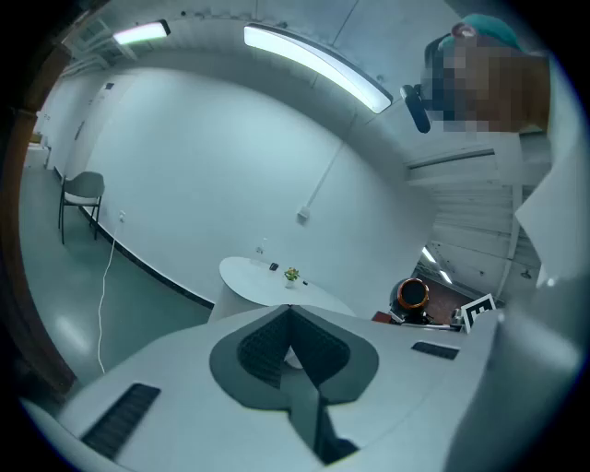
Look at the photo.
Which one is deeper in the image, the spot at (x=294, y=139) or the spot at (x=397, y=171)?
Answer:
The spot at (x=397, y=171).
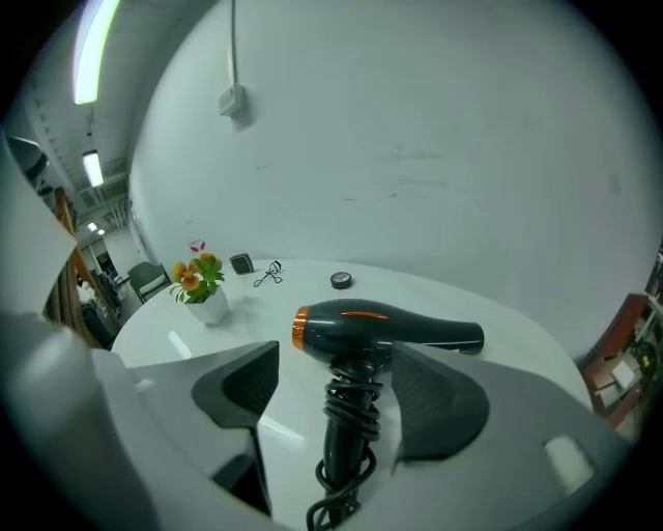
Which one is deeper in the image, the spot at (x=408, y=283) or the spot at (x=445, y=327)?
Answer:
The spot at (x=408, y=283).
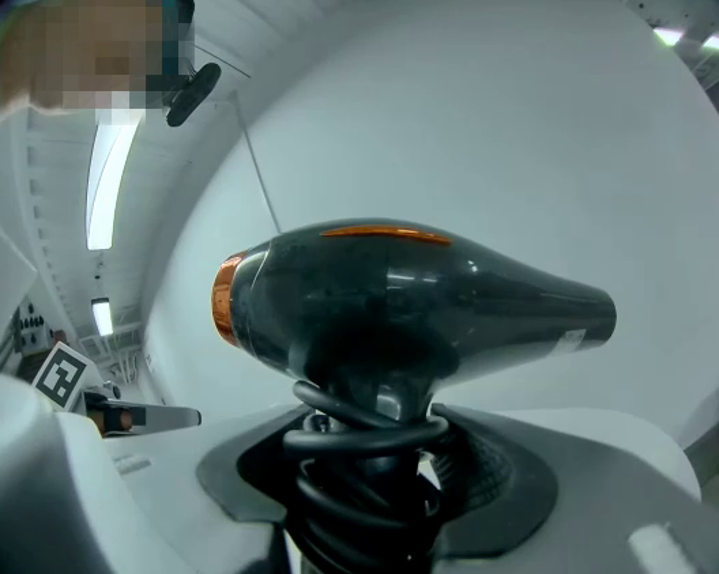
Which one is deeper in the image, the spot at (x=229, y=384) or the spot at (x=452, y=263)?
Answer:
The spot at (x=229, y=384).
